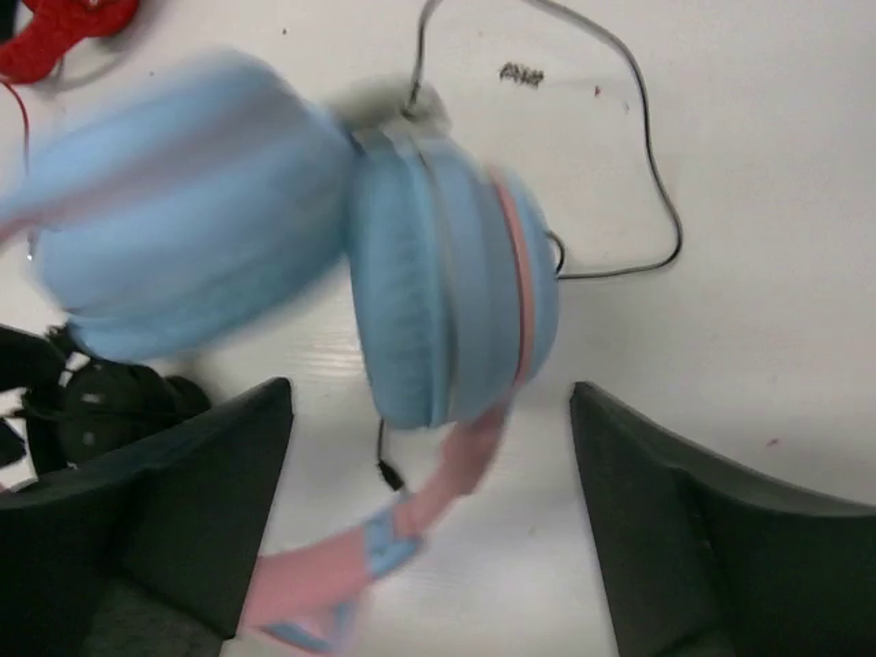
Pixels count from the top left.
**Question:** In this image, how far are the gripper's fingertips from the headphones at column 59, row 23 in mm? Leave out the unit.
**Answer:** 448

